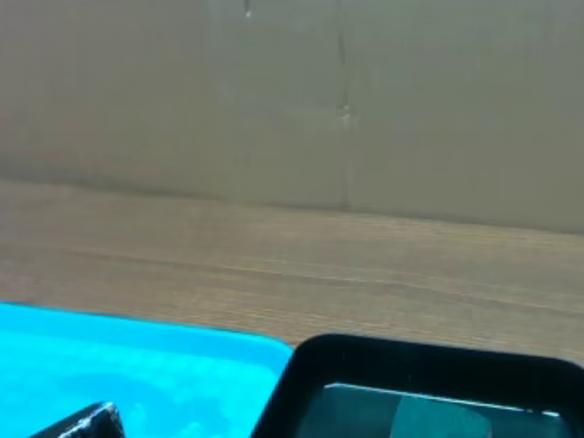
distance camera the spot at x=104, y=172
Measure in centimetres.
It's roughly 76.5 centimetres from the lens.
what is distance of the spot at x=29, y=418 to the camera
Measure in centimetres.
37.4 centimetres from the camera.
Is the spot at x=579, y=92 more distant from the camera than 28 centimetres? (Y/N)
Y.
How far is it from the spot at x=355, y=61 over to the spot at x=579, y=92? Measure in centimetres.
approx 22.9 centimetres
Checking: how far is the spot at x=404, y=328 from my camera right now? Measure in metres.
0.431 metres from the camera.
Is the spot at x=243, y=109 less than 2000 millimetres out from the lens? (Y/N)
Y.
